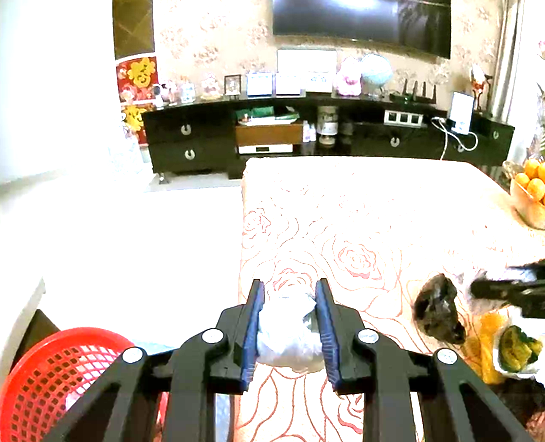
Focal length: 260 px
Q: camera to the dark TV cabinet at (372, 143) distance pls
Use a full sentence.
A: Along the camera's viewing axis, the dark TV cabinet at (372, 143) is 128.6 cm out.
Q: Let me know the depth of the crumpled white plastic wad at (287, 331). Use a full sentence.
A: The estimated depth of the crumpled white plastic wad at (287, 331) from the camera is 9.5 cm.
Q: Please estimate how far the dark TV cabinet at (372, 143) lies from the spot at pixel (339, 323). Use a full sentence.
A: The dark TV cabinet at (372, 143) and the spot at pixel (339, 323) sit about 137.9 cm from each other.
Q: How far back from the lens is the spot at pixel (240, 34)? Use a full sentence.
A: The depth of the spot at pixel (240, 34) is 135.4 cm.
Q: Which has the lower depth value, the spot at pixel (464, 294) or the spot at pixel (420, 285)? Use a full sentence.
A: Comparing the spot at pixel (464, 294) and the spot at pixel (420, 285), the smaller distance from the camera belongs to the spot at pixel (464, 294).
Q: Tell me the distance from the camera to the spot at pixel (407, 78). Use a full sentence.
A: Along the camera's viewing axis, the spot at pixel (407, 78) is 146.8 cm out.
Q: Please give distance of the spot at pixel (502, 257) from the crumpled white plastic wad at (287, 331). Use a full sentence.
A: A string stretched from the spot at pixel (502, 257) to the crumpled white plastic wad at (287, 331) would measure 43.0 cm.
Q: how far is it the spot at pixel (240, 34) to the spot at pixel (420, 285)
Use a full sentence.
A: The direct distance between the spot at pixel (240, 34) and the spot at pixel (420, 285) works out to 170.7 cm.
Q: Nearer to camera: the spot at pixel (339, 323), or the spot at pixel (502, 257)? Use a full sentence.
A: When the spot at pixel (339, 323) and the spot at pixel (502, 257) are compared by distance to the camera, the closer is the spot at pixel (339, 323).
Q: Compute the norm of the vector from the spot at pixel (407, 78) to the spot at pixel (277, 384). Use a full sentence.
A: The vector from the spot at pixel (407, 78) to the spot at pixel (277, 384) has a length of 194.8 cm.
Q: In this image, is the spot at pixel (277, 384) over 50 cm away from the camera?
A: No
